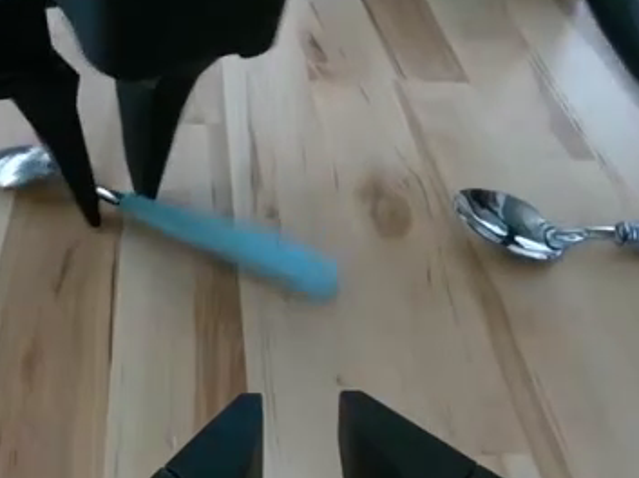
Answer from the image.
[request] How far forward must the end effector still travel before its fingertips draw even with the blue handle seen at <234, 247>?
[reply] 4.7 inches
[request] L/R offset to the blue handle seen at <234, 247> from the tips?
[reply] 0.7 inches to the left
[request] In the gripper frame, what's the up/down move from the current aim to the blue handle seen at <234, 247>?
[reply] 0.2 inches up
